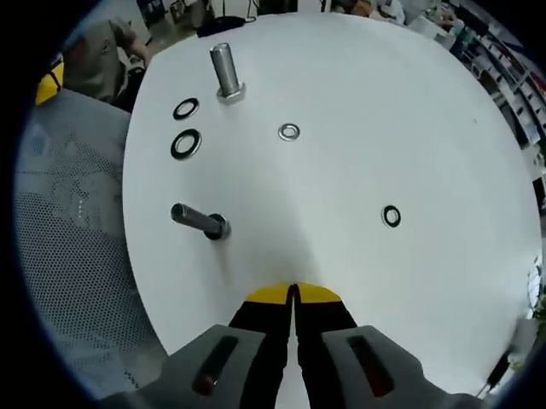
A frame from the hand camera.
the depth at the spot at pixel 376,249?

13.4 cm

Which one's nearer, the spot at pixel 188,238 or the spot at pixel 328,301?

The spot at pixel 328,301

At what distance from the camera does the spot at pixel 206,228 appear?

10.4 cm

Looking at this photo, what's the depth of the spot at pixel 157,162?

15.3 cm

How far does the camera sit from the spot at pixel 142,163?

15.3 cm

